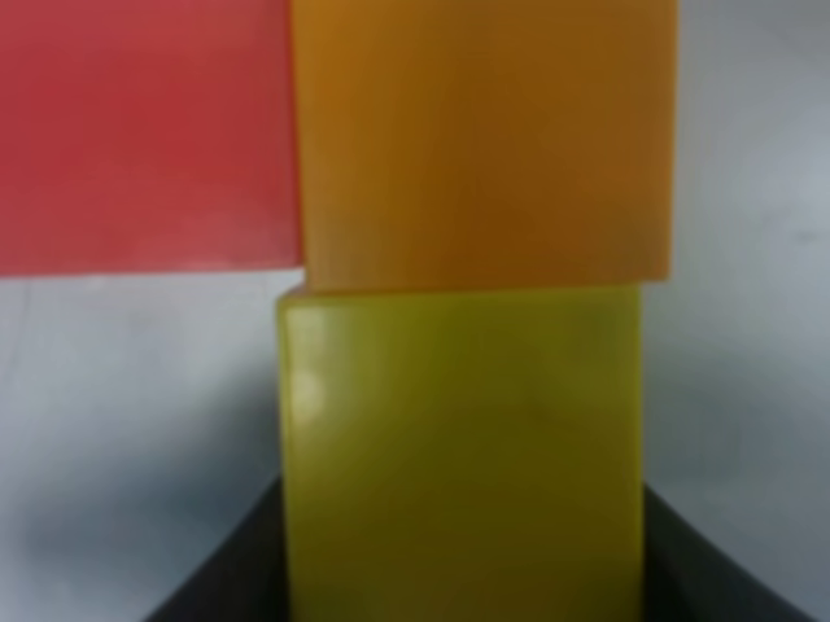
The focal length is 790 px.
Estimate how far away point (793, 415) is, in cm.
13.0
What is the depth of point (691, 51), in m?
0.12
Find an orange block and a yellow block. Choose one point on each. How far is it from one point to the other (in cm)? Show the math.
Orange block: at (485, 139), depth ≈ 8.3 cm
Yellow block: at (462, 426), depth ≈ 8.5 cm
Difference across the image ≈ 3.1 cm
Depth difference = 8.5 − 8.3 = 0.2 cm
Total distance = √(difference across the image² + depth difference²) = √(3.1² + 0.2²) = 3.1 cm
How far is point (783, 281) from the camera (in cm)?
12.8
